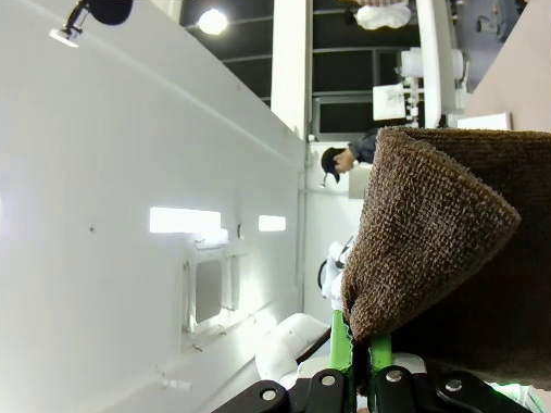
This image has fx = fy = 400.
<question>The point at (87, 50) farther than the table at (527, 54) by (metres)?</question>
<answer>By about 1.40 metres.</answer>
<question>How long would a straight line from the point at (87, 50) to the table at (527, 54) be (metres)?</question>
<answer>Estimated: 2.09 metres.</answer>
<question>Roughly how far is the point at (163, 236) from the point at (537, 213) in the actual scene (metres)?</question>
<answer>I get 2.73 metres.</answer>
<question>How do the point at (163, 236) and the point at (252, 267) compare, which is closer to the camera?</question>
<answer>That's the point at (163, 236).</answer>
